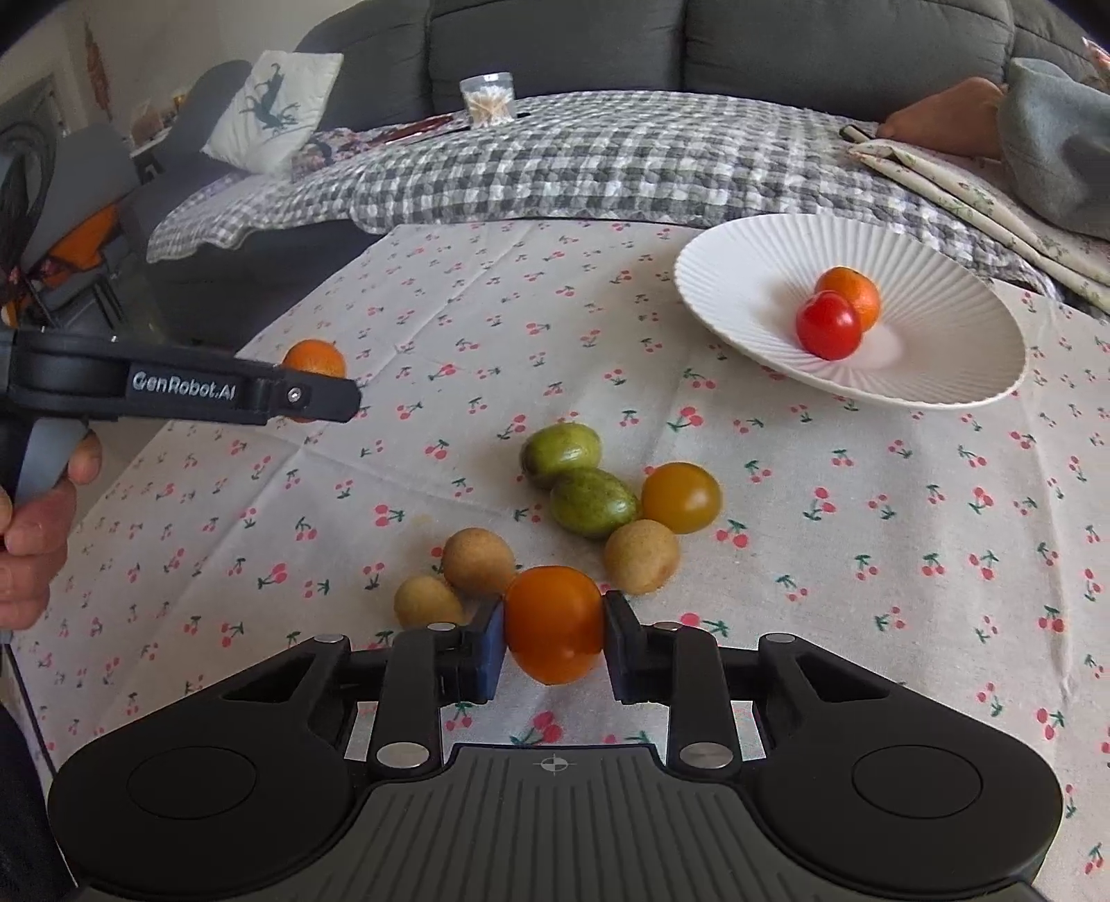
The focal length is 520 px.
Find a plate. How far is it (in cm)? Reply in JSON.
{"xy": [945, 343], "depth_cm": 23.1}
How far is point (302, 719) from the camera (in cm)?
6.0
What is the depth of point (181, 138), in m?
0.952
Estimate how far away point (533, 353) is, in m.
0.307
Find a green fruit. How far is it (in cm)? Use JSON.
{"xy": [591, 502], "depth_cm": 19.8}
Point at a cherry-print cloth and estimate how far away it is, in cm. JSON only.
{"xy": [938, 549], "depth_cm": 17.2}
